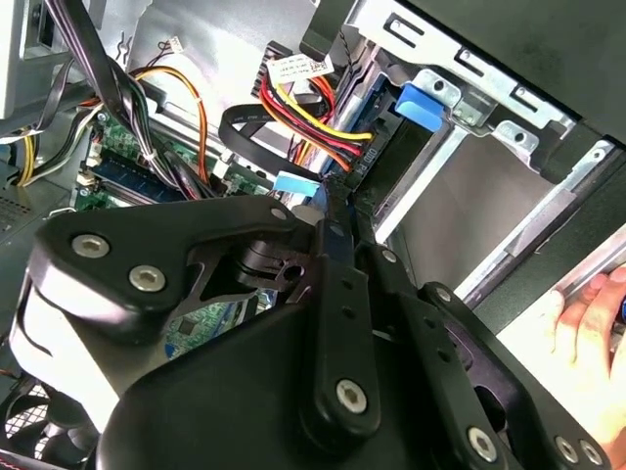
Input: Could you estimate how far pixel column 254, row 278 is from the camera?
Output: about 4.3 inches
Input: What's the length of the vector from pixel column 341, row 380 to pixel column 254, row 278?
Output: about 2.0 inches
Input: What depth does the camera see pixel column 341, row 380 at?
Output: about 2.6 inches
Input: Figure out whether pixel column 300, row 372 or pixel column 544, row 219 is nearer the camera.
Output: pixel column 300, row 372
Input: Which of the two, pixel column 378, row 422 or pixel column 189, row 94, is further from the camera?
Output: pixel column 189, row 94
